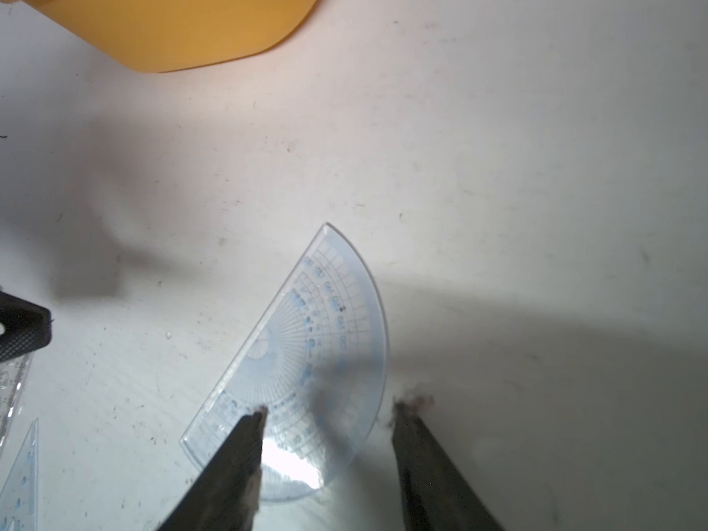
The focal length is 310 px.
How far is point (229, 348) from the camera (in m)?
0.128
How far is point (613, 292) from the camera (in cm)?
8.5
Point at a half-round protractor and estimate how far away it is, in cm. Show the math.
Pixel: (307, 367)
Edges: (249, 336), (374, 419)
Apparent size = √((374 - 249)² + (419 - 336)²) = 150 px
Real size ≈ 5.6 cm
Depth = focal length · real size / apparent size = 310 · 5.6 / 150 = 11.6 cm
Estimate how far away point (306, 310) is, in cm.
11.9
